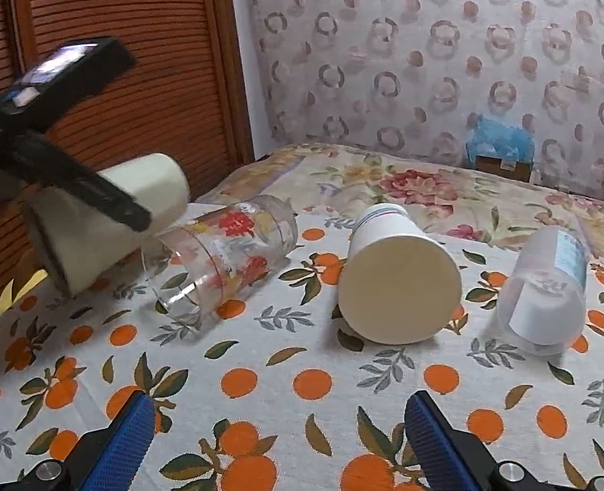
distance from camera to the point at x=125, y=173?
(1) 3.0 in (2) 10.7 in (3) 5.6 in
(2)

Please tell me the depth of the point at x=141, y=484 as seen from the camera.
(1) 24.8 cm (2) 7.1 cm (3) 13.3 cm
(3)

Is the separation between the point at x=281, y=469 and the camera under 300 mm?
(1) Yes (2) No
(1)

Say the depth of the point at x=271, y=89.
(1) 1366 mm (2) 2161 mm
(2)

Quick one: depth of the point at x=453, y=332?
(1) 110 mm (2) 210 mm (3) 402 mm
(2)

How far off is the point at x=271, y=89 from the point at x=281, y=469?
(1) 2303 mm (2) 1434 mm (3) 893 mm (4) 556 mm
(1)

